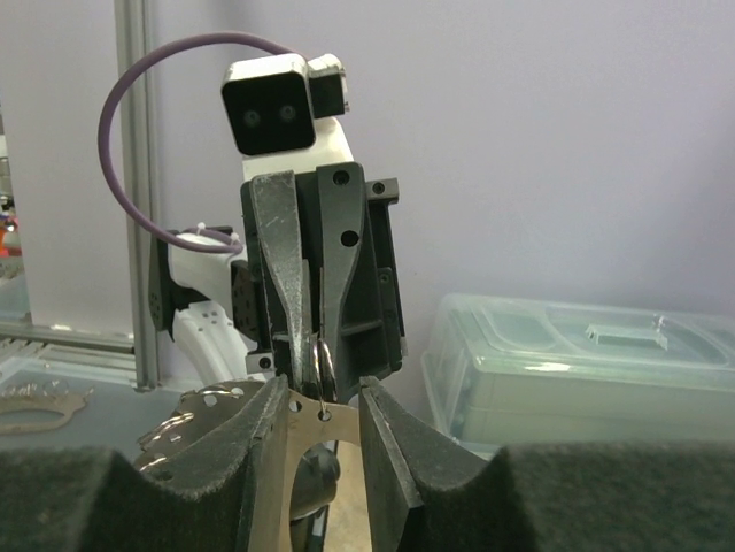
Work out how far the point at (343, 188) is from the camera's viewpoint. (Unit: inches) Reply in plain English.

Close to 8.8 inches.

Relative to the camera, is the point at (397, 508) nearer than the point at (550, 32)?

yes

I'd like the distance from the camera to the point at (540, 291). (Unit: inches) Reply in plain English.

Roughly 28.1 inches.

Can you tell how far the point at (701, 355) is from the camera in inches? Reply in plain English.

I'd estimate 22.2 inches.

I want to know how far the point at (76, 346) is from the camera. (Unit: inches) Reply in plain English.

33.6 inches from the camera.

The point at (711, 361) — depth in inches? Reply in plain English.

Its depth is about 21.7 inches.

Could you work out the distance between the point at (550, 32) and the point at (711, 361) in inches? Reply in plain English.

Straight line: 16.2 inches.

